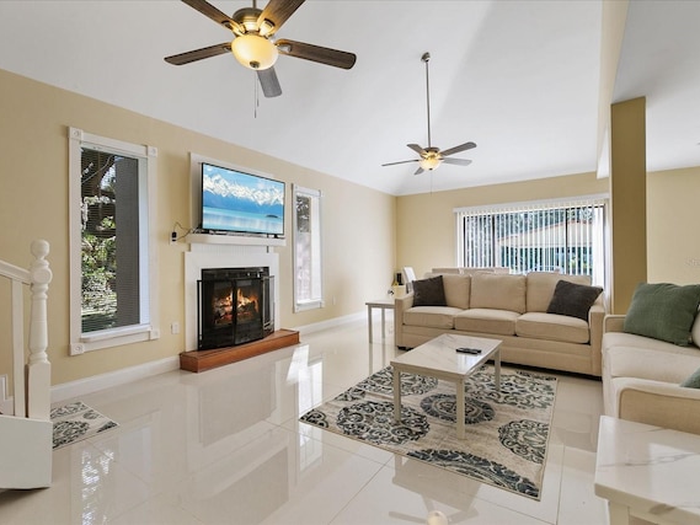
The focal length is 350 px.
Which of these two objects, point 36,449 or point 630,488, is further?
point 36,449

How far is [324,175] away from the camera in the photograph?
5.79m

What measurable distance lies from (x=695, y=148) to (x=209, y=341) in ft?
21.6

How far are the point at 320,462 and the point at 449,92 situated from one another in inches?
201

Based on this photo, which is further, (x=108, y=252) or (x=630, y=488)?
(x=108, y=252)

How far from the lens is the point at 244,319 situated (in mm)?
4238

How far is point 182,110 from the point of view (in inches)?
142

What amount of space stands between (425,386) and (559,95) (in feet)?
14.8

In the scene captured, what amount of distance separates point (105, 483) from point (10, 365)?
1656 mm

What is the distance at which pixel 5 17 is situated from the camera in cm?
239

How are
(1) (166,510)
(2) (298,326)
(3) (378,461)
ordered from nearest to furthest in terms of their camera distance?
(1) (166,510) → (3) (378,461) → (2) (298,326)

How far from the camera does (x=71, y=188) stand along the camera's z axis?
2.96 m

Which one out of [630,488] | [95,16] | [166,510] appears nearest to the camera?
[630,488]

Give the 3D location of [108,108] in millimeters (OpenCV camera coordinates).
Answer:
(-2249, -1431, 3192)

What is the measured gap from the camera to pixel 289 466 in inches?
76.2

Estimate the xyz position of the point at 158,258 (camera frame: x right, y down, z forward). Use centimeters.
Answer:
(-199, -4, 356)

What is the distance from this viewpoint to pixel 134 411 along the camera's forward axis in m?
2.62

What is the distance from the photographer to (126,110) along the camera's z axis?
3.31m

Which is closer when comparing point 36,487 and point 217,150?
point 36,487

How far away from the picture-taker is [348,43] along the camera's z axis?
379 centimetres

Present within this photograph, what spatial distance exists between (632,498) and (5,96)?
426 centimetres

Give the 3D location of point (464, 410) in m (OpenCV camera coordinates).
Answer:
(0.76, 0.99, 2.38)

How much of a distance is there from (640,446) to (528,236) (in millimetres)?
6145
